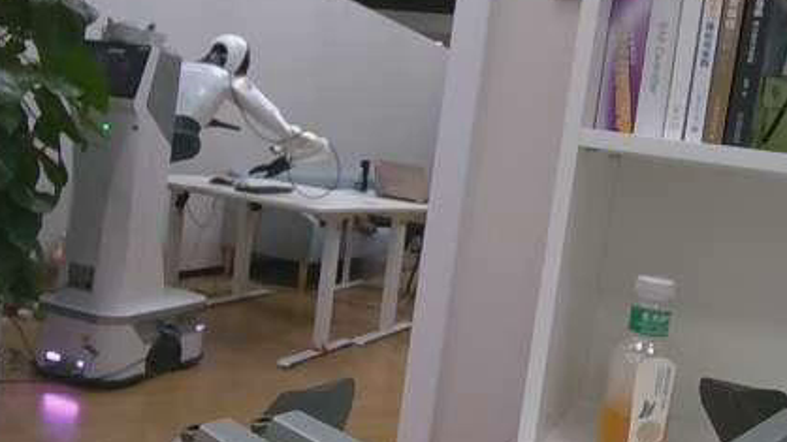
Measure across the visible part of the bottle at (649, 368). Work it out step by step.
Real size ≈ 6.5 cm
Endpoints: (610, 362), (675, 372)
Size in the image = √((675 - 610)² + (372 - 362)²) = 66 px
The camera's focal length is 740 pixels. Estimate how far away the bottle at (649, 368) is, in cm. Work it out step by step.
Depth = focal length × real size / size in the image = 740 × 6.5 / 66 = 72.9 cm
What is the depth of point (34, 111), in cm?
220.6
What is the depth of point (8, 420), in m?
2.314
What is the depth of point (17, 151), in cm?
203.3
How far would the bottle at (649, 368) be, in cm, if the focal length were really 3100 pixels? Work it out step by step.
Depth = focal length × real size / size in the image = 3100 × 6.5 / 66 = 305.3 cm
